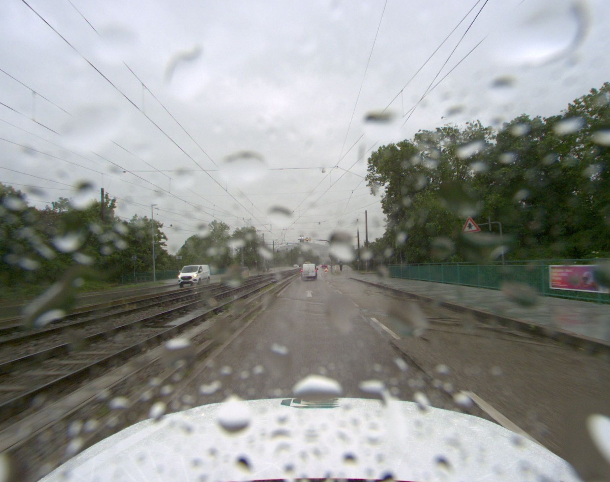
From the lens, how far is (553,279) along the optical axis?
39.5 feet

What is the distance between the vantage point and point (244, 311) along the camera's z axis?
1085 cm

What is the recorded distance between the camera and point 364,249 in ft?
250

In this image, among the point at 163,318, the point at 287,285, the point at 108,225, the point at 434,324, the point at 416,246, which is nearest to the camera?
the point at 434,324

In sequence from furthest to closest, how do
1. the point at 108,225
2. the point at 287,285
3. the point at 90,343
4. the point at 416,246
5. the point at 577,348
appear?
the point at 108,225 → the point at 416,246 → the point at 287,285 → the point at 90,343 → the point at 577,348

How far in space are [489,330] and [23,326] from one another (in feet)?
39.8

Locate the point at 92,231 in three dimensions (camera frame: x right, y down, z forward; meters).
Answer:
(-22.60, -0.87, 37.68)

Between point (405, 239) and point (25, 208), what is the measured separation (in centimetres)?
2808

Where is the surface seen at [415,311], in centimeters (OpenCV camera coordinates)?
(355, 224, 1113)

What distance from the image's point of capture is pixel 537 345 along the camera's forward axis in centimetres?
631

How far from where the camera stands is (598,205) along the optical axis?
89.4ft

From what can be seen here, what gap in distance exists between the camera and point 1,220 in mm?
19618

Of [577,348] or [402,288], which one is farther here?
[402,288]

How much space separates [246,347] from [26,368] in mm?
3528

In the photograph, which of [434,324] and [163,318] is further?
[163,318]

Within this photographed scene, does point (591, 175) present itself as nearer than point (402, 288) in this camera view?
No

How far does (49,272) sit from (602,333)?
39885 millimetres

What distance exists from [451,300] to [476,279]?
620 cm

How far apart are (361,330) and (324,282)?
145 feet

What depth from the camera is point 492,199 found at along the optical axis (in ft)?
110

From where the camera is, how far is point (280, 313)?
1120 cm

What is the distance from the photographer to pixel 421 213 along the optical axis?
2812cm

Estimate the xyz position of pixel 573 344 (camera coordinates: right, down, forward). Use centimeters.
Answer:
(495, 190, 636)
